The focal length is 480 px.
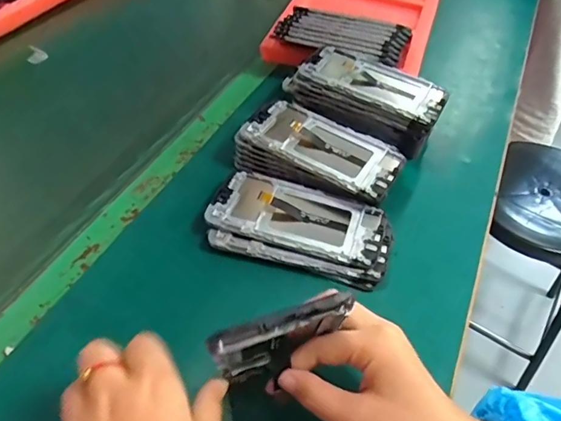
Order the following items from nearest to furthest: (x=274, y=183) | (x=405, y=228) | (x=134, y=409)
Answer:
(x=134, y=409) → (x=274, y=183) → (x=405, y=228)

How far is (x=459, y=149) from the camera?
2.046 feet

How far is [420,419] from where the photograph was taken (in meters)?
0.27

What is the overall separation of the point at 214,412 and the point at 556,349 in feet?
5.17

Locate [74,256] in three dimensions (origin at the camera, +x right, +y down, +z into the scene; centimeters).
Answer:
(-18.0, 4.0, 43.1)

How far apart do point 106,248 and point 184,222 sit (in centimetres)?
7.1

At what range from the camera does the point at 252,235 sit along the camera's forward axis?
427mm

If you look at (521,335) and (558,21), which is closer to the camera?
(558,21)

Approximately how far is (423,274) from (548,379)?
1.02 meters

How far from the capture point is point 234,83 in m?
0.61

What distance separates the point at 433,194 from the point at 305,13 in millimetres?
320

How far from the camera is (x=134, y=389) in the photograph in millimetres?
239

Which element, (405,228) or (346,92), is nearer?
(346,92)

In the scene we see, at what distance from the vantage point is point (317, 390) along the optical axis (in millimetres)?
278

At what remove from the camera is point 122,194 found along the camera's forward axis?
1.588ft

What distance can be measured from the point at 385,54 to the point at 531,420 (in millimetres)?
424

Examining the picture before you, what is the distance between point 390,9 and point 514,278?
3.008ft

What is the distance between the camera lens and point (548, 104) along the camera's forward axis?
118.2 cm

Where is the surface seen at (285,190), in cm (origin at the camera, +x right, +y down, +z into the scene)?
(0.5, -2.0, 46.7)

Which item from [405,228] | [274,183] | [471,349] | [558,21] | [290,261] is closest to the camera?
[290,261]

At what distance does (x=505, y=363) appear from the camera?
1.16m

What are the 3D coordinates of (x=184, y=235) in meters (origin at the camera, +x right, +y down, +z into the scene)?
(-0.089, 0.023, 0.450)

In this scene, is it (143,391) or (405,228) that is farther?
(405,228)
